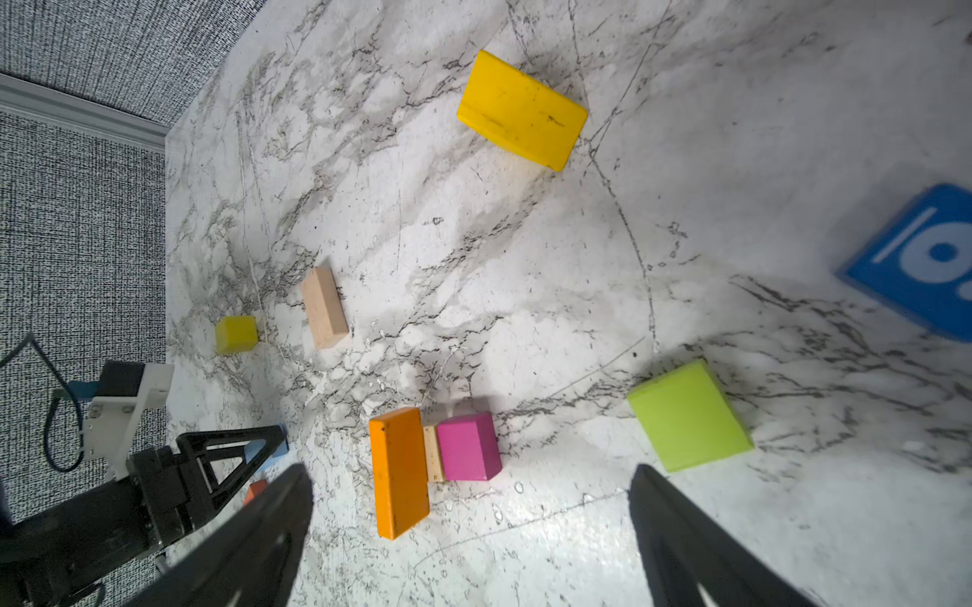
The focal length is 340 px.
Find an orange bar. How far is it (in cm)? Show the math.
Position in the image: (396, 439)
Opposite edges: (373, 475), (426, 471)
Span in pixels = √((426 - 373)² + (475 - 471)²) = 53 px
True span ≈ 3.0 cm
Depth = focal length · true span / span in pixels = 340 · 3.0 / 53 = 19.2 cm
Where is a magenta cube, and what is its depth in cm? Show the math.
Position in the image: (467, 435)
Opposite edges: (441, 453), (497, 443)
Span in pixels = √((497 - 441)² + (453 - 443)²) = 57 px
True span ≈ 3.3 cm
Depth = focal length · true span / span in pixels = 340 · 3.3 / 57 = 19.7 cm
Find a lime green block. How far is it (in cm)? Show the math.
Position in the image: (683, 412)
Opposite edges: (650, 441), (726, 400)
Span in pixels = √((726 - 650)² + (441 - 400)²) = 86 px
True span ≈ 3.0 cm
Depth = focal length · true span / span in pixels = 340 · 3.0 / 86 = 11.9 cm
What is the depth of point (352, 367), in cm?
27.2
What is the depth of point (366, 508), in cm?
25.8
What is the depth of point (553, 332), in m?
0.172
